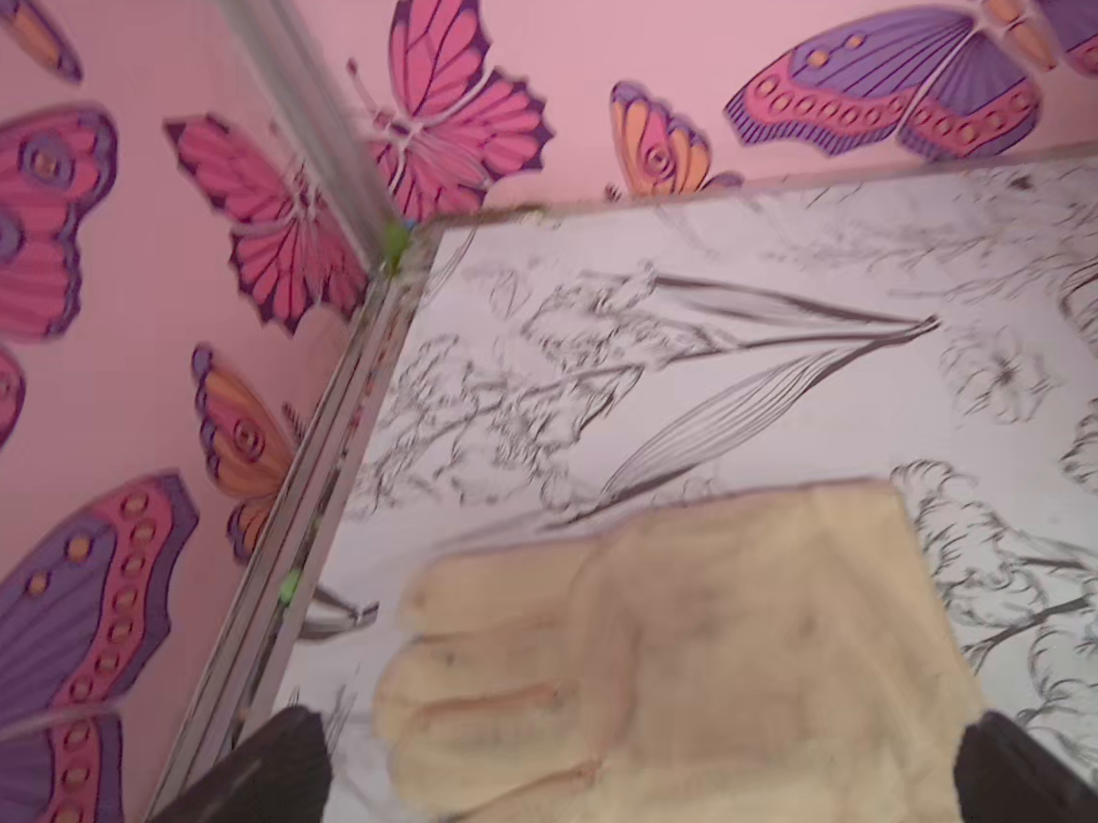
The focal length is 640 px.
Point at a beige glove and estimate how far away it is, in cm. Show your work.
Pixel: (672, 696)
Edge pixels: (385, 747), (958, 647)
Apparent size = √((958 − 385)² + (747 − 647)²) = 582 px
Actual size ≈ 24.0 cm
Depth = focal length × actual size / apparent size = 640 × 24.0 / 582 = 26.4 cm
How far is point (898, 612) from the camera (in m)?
0.271
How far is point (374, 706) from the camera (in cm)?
28.6
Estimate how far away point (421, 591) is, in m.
0.315
